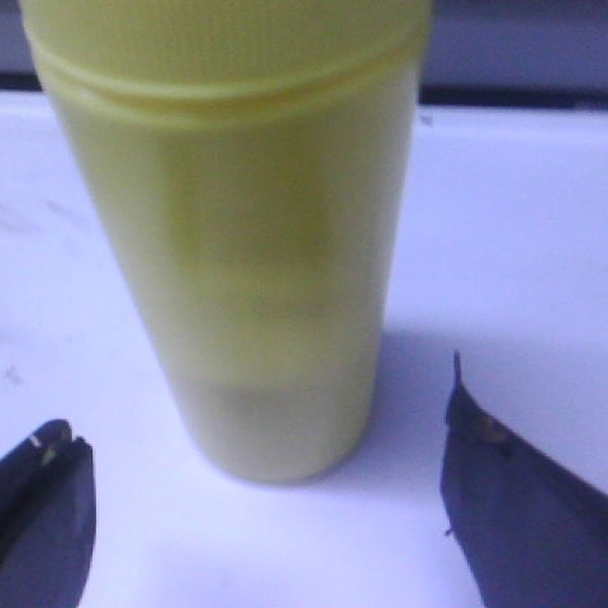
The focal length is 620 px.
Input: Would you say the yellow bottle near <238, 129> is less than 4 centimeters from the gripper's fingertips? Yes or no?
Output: no
